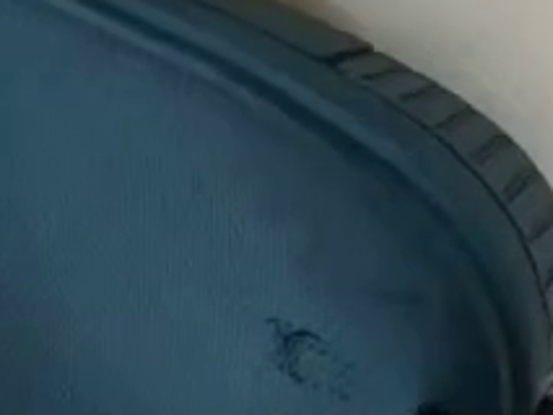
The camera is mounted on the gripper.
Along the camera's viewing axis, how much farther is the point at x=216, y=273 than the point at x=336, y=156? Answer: 2.3 cm
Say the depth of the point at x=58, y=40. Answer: 13.6 cm
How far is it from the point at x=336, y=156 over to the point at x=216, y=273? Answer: 3.4 cm
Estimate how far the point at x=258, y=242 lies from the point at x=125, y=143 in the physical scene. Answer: 2.6 cm
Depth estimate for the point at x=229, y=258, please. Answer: 13.5 cm
